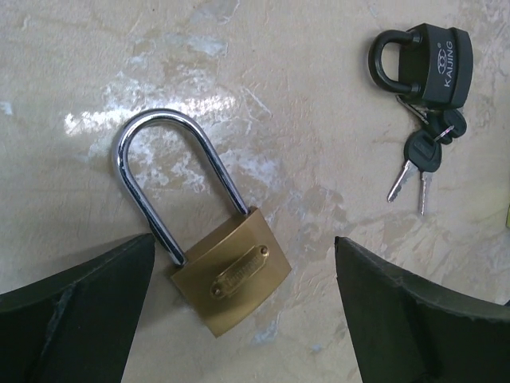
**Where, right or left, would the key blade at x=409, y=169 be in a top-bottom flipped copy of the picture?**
Right

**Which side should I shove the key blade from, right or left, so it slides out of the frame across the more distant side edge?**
Right

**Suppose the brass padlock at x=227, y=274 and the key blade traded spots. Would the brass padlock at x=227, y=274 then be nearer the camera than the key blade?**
No

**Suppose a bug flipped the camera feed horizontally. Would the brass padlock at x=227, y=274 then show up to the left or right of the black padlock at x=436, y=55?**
Right

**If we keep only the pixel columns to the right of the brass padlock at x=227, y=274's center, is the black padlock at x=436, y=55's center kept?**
Yes

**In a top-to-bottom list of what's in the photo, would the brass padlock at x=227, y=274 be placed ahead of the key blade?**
No

